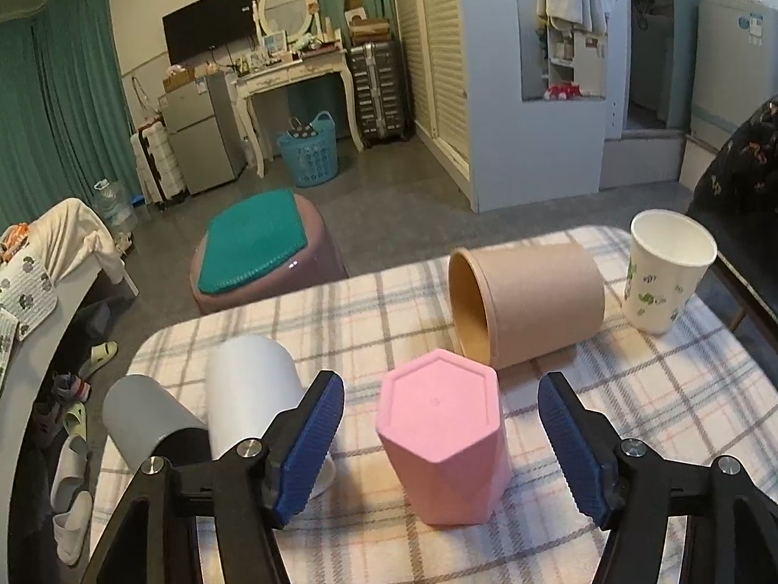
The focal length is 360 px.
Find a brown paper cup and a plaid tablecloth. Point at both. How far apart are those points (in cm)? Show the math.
Brown paper cup: at (526, 309), depth ≈ 20.5 cm
Plaid tablecloth: at (656, 411), depth ≈ 20.5 cm
Offset across the image ≈ 12.5 cm
Depth offset = 20.5 - 20.5 = 0.0 cm
Straight-line distance = √(offset across the image² + depth offset²) = √(12.5² + 0.0²) = 12.5 cm
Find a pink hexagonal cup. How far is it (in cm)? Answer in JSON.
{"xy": [443, 434], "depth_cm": 12.2}
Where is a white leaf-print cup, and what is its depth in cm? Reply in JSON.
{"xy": [665, 278], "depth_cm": 21.6}
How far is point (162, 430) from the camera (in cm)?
15.3
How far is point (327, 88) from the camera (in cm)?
208.4
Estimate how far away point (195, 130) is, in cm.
182.7
